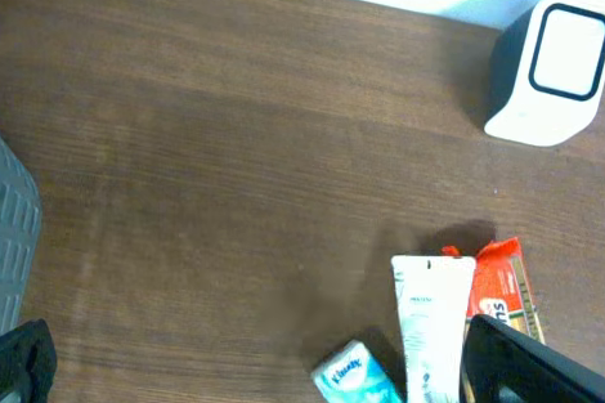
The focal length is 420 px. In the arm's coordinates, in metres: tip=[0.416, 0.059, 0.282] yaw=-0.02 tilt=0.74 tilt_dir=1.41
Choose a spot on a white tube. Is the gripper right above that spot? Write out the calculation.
White tube: at (434, 277)
Going straight down, the gripper lands at: (219, 317)
Offset right in the picture ≈ 0.193 m
Offset up in the picture ≈ 0.036 m
Picture right, in the arm's axes = (cos(yaw), sin(yaw)) = (cos(-0.02), sin(-0.02)) = (1.000, -0.020)
Picture up, in the arm's axes = (-sin(yaw), cos(yaw)) = (0.020, 1.000)
Move = offset right * picture right + offset up * picture up = 0.193 * (1.000, -0.020) + 0.036 * (0.020, 1.000) = (0.194, 0.032) m
New position = tip + move = (0.416, 0.059) + (0.194, 0.032) = (0.610, 0.091) m
Length of the move = sqrt(0.194^2 + 0.032^2) = 0.197 m
Lined up (within 0.02 m)? 0.197 >= 0.02, so no
